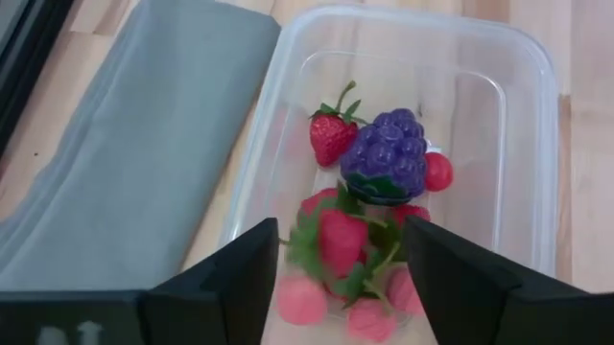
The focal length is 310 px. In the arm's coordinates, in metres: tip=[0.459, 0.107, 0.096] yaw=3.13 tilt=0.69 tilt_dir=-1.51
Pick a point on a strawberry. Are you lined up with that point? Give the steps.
Strawberry: pixel (342, 239)
Where the gripper would land, going straight down: (337, 244)
Error right in the image ≈ 0.002 m
Error up in the image ≈ 0.002 m
Image right, in the arm's axes = (cos(yaw), sin(yaw)) = (cos(3.13), sin(3.13)) = (-1.000, 0.012)
Image up, in the arm's axes = (-sin(yaw), cos(yaw)) = (-0.012, -1.000)
Move = error right · image right + error up · image up = 0.002 · (-1.000, 0.012) + 0.002 · (-0.012, -1.000) = (-0.002, -0.002) m
New position = tip + move = (0.459, 0.107) + (-0.002, -0.002) = (0.457, 0.105) m
Distance to move = √((-0.002)² + (-0.002)²) = 0.003 m
Lined up (within 0.02 m)? 0.003 < 0.02, so yes
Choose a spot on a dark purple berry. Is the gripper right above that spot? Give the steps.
Dark purple berry: pixel (386, 156)
Where the gripper would land, going straight down: (337, 244)
Error right in the image ≈ 0.026 m
Error up in the image ≈ 0.044 m
Image right, in the arm's axes = (cos(yaw), sin(yaw)) = (cos(3.13), sin(3.13)) = (-1.000, 0.012)
Image up, in the arm's axes = (-sin(yaw), cos(yaw)) = (-0.012, -1.000)
Move = error right · image right + error up · image up = 0.026 · (-1.000, 0.012) + 0.044 · (-0.012, -1.000) = (-0.027, -0.044) m
New position = tip + move = (0.459, 0.107) + (-0.027, -0.044) = (0.432, 0.063) m
Distance to move = √((-0.027)² + (-0.044)²) = 0.052 m
Lined up (within 0.02 m)? 0.052 ≥ 0.02, so no
